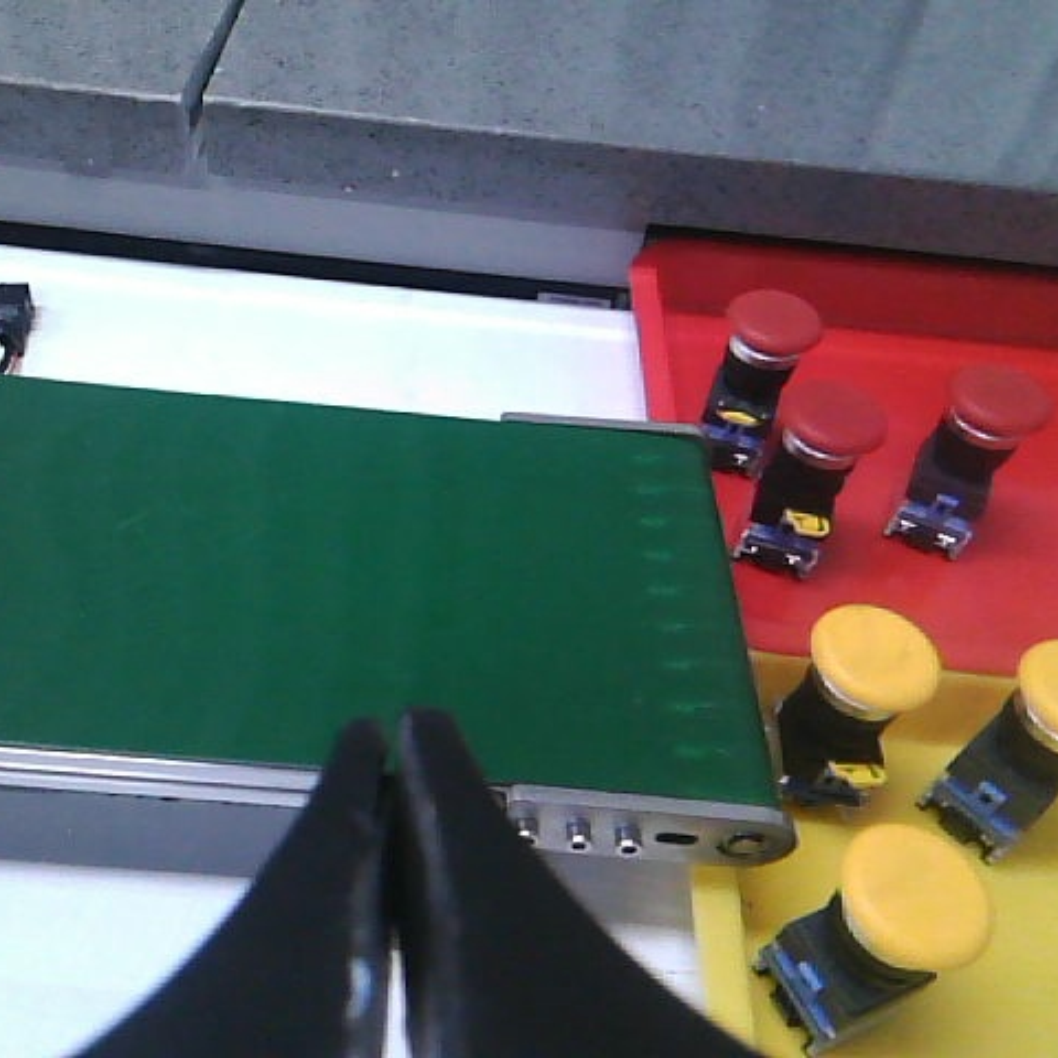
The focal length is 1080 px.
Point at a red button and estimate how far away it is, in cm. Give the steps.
Pixel: (774, 320)
Opposite edges: (730, 322), (821, 322)
Size in the image = 821 - 730 = 91 px
Actual size ≈ 3.6 cm
Depth = focal length · actual size / size in the image = 1080 · 3.6 / 91 = 42.7 cm
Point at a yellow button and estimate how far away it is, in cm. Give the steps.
Pixel: (915, 902)
Opposite edges: (843, 898), (988, 898)
Size in the image = 988 - 843 = 145 px
Actual size ≈ 3.5 cm
Depth = focal length · actual size / size in the image = 1080 · 3.5 / 145 = 26.1 cm
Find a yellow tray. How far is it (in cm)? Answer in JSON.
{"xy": [1028, 997], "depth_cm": 33.5}
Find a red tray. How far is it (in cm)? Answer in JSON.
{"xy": [907, 318], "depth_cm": 55.1}
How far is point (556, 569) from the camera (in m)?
0.354
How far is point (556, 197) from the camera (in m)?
0.513
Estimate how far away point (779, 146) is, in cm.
49.8
